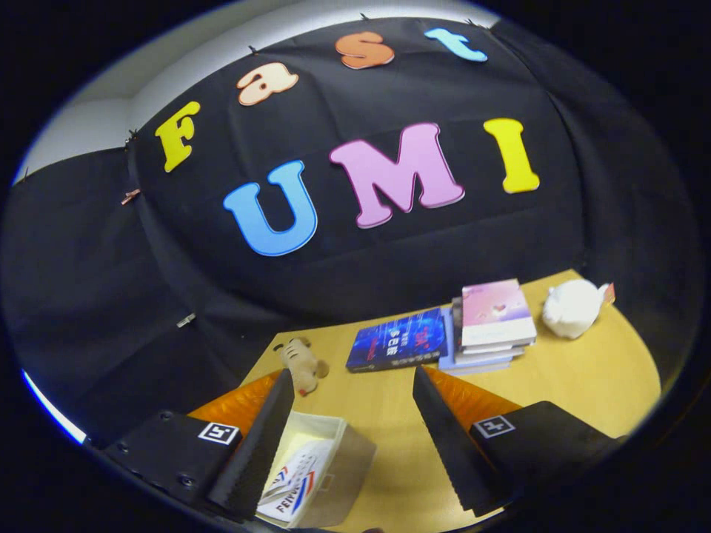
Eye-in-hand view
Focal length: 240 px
Prompt: Can you tell how far the surface at 309,431 is from the camera? Report lengths in meters. Digits only.
Response: 0.372

Prompt: Can you tell how far the surface at 219,136 is from the camera? Report lengths in meters. Digits only.
Response: 0.713

Prompt: Can you tell how far the surface at 194,267 is from the camera? Report lengths in meters. Digits only.
Response: 0.936

Prompt: Can you tell how far the surface at 509,326 is from the camera? Report lengths in meters. Digits only.
Response: 0.412

